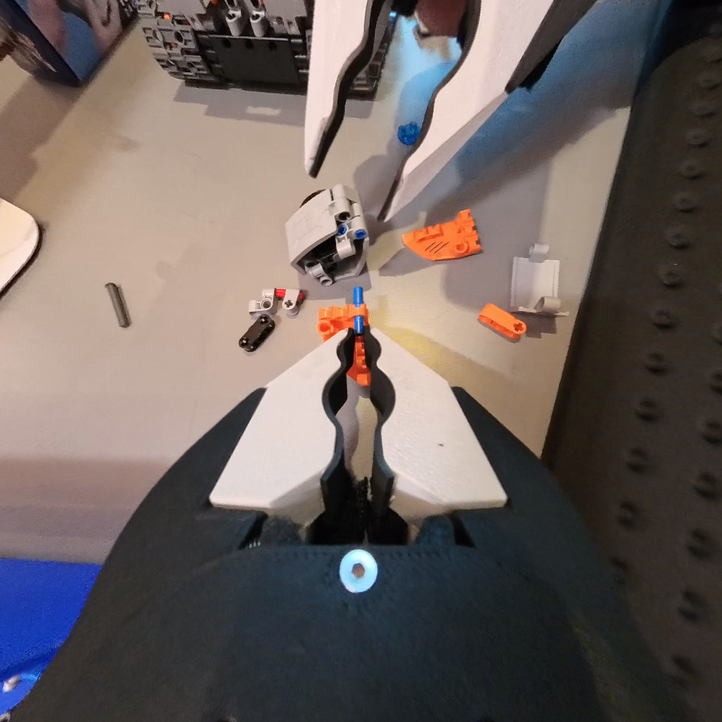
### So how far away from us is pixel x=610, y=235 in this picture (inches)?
6.3in.

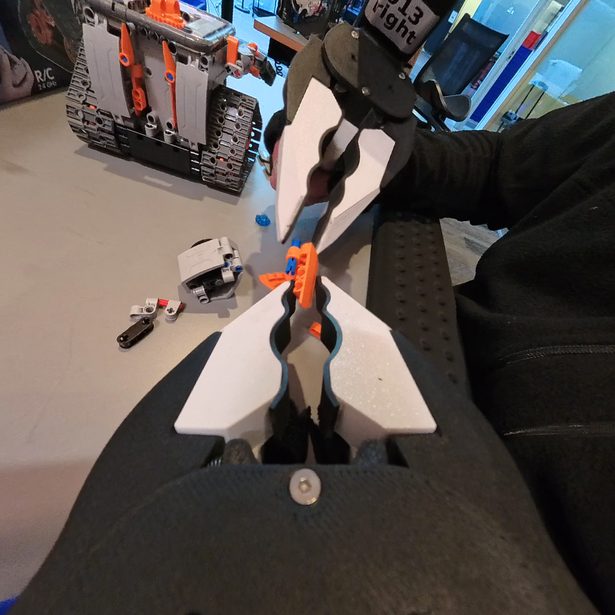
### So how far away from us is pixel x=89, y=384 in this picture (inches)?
5.9in.

